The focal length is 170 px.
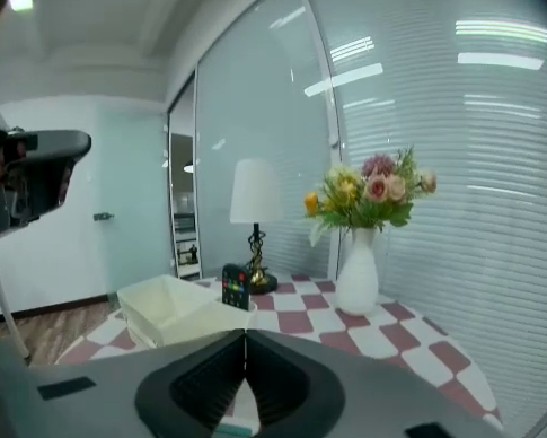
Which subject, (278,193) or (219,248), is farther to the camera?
(219,248)

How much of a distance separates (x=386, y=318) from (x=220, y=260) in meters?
1.006

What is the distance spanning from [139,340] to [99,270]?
2.051 meters

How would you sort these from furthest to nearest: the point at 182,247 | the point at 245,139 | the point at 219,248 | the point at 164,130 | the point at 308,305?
the point at 182,247
the point at 164,130
the point at 219,248
the point at 245,139
the point at 308,305

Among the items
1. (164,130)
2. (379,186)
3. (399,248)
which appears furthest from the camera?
(164,130)

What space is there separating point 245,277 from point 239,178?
0.318 m

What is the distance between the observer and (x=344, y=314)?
36.1 centimetres

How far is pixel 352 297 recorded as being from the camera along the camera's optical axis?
1.146 ft

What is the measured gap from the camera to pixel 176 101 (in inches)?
66.74

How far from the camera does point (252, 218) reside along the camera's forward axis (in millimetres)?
443

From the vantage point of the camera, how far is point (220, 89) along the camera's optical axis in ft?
3.365

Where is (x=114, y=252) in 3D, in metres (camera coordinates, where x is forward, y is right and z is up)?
(1.418, -1.798, -0.328)

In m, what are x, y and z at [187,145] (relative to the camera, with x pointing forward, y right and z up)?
(2.230, -1.206, 1.114)

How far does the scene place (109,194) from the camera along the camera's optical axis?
4.613 feet

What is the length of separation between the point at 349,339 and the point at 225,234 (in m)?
0.916

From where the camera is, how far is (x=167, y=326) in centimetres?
15.4

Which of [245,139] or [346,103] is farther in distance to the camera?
[245,139]

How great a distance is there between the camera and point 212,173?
1.120m

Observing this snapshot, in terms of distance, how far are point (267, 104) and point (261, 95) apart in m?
0.087

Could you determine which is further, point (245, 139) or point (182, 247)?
point (182, 247)

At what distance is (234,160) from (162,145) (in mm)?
1648

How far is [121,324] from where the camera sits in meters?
0.246

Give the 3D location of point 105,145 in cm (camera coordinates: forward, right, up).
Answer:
(134.8, -185.2, 93.3)
